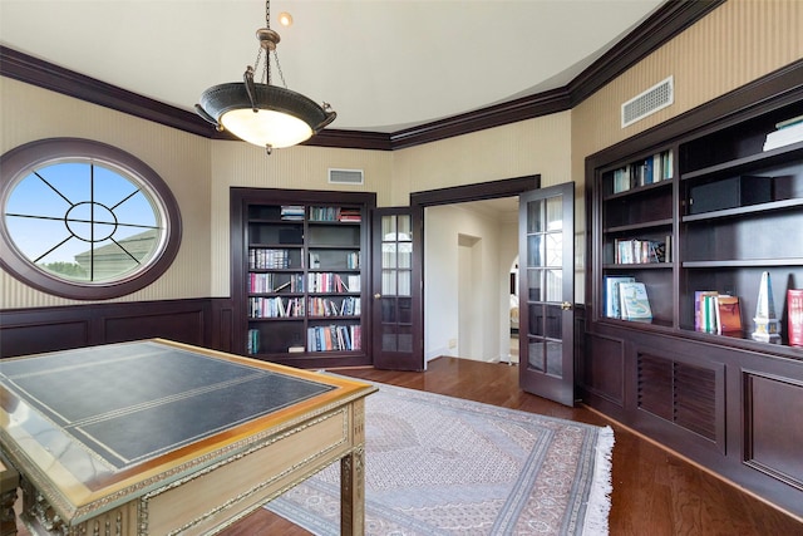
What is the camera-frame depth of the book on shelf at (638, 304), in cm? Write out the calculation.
Edge pixels: (635, 281), (635, 321)
Physical size across the line of sight ≈ 31.4 cm
Size in the image = 321 − 281 = 40 px
Focal length ≈ 350 px
Distance = focal length × physical size ÷ size in the image = 350 × 31.4 ÷ 40 = 274.8 cm
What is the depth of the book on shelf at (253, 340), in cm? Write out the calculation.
Edge pixels: (253, 328), (253, 354)
Physical size across the line of sight ≈ 32.2 cm
Size in the image = 354 − 328 = 26 px
Distance = focal length × physical size ÷ size in the image = 350 × 32.2 ÷ 26 = 433.5 cm
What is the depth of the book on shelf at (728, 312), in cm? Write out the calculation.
Edge pixels: (727, 294), (731, 336)
Physical size across the line of sight ≈ 25.5 cm
Size in the image = √((731 − 727)² + (336 − 294)²) = 42 px
Distance = focal length × physical size ÷ size in the image = 350 × 25.5 ÷ 42 = 212.5 cm
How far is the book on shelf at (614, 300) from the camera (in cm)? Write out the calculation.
Edge pixels: (619, 276), (619, 318)
Physical size across the line of sight ≈ 34.9 cm
Size in the image = 318 − 276 = 42 px
Distance = focal length × physical size ÷ size in the image = 350 × 34.9 ÷ 42 = 290.8 cm
